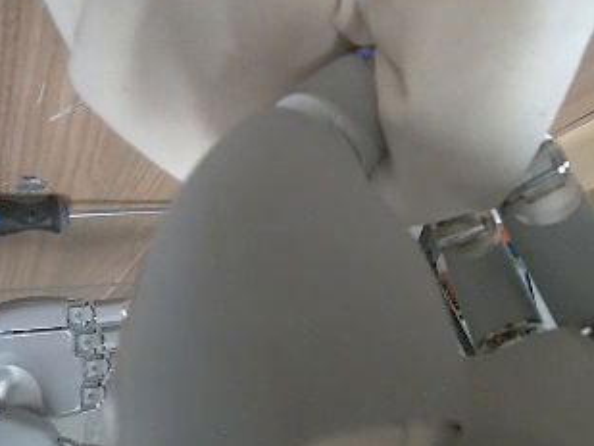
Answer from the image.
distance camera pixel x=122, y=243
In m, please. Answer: Estimated at 0.486 m.
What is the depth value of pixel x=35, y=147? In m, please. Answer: It's 0.304 m away.
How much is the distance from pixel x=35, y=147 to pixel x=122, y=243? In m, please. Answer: ~0.195 m
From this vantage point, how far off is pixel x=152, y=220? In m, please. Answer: Pixel x=152, y=220 sits about 0.447 m away.
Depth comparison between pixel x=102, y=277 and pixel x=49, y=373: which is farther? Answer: Pixel x=102, y=277 lies farther out.
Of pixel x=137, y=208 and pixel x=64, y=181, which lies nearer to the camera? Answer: Pixel x=64, y=181.
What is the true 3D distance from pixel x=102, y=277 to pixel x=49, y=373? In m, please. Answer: 0.260 m
